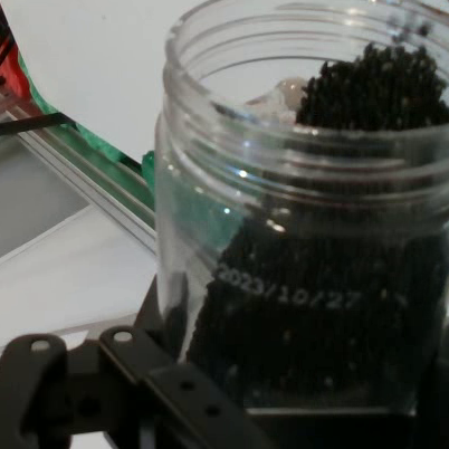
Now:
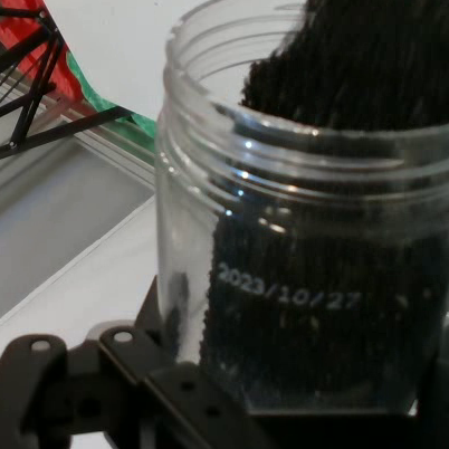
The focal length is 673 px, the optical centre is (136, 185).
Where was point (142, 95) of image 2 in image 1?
[84, 106]
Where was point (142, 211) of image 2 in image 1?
[74, 220]
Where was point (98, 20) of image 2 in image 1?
[49, 24]
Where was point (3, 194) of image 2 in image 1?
out of view
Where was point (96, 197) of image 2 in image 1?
[29, 200]
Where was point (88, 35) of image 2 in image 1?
[38, 36]
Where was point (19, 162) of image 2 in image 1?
out of view
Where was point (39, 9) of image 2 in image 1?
out of view
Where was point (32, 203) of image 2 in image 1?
out of view
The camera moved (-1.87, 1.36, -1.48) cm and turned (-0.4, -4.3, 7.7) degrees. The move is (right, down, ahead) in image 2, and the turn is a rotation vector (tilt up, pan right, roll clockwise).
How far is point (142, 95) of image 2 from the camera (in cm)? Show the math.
In image 1: (84, 106)
Lens distortion: small
Corrected for the turn = (84, 106) rotated by (0.4, 4.3, -7.7) degrees = (124, 106)
Shift in x = 124 − 142 = -18 px
Pixels from centre = 124 − 136 = -12 px
Depth = (focal length × move right − pixels from centre × move ahead) ÷ shift = (673 × (-1.87) − (-12) × (-1.48)) ÷ (-18) = (-1258.51 − 17.76) ÷ (-18) = -1276.27 ÷ (-18) = 70.9 cm
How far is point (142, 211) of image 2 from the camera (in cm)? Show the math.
In image 1: (74, 220)
Lens distortion: small
Corrected for the turn = (74, 220) rotated by (0.4, 4.3, -7.7) degrees = (129, 220)
Shift in x = 129 − 142 = -13 px
Pixels from centre = 129 − 136 = -7 px
Depth = (focal length × move right − pixels from centre × move ahead) ÷ shift = (673 × (-1.87) − (-7) × (-1.48)) ÷ (-13) = (-1258.51 − 10.36) ÷ (-13) = -1268.87 ÷ (-13) = 97.6 cm
